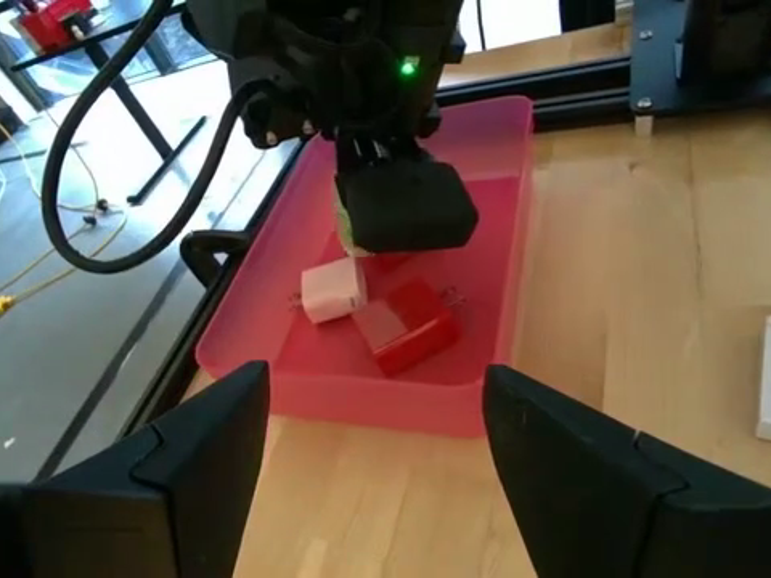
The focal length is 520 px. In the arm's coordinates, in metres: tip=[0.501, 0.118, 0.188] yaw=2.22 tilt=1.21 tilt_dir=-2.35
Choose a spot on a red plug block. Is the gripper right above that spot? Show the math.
Red plug block: pixel (408, 326)
Spot straight below the gripper: below the image
Offset right in the image ≈ -0.013 m
Offset up in the image ≈ 0.161 m
Image right, in the arm's axes = (cos(yaw), sin(yaw)) = (cos(2.22), sin(2.22)) = (-0.605, 0.797)
Image up, in the arm's axes = (-sin(yaw), cos(yaw)) = (-0.797, -0.605)
Move = offset right × image right + offset up × image up = -0.013 × (-0.605, 0.797) + 0.161 × (-0.797, -0.605) = (-0.120, -0.108) m
Target = tip + move = (0.501, 0.118) + (-0.120, -0.108) = (0.381, 0.010) m
Distance to move = √((-0.120)² + (-0.108)²) = 0.161 m
Lined up (within 0.02 m)? 0.161 ≥ 0.02, so no
